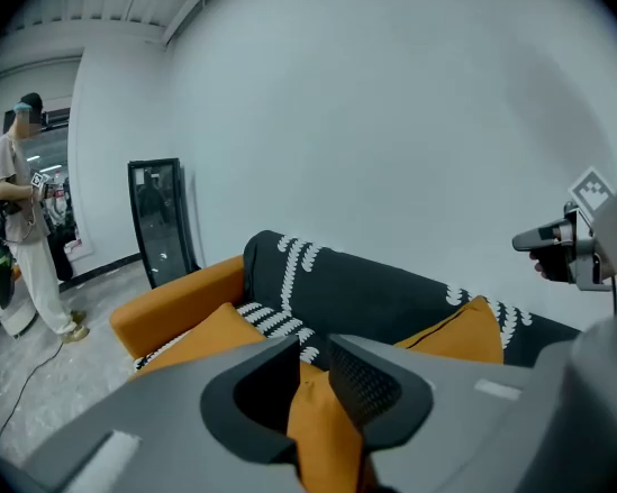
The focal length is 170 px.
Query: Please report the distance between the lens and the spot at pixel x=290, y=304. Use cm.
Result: About 63.2 cm.
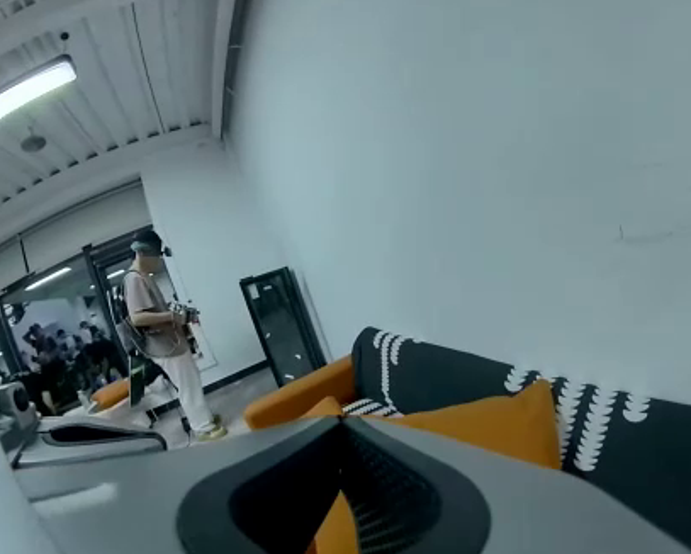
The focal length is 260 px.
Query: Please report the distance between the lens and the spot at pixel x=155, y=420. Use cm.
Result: About 209.2 cm.
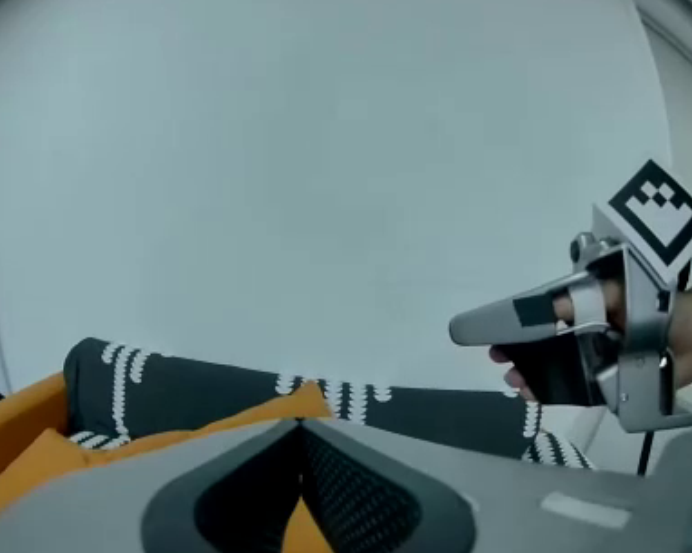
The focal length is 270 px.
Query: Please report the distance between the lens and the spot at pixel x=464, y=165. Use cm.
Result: About 70.7 cm.
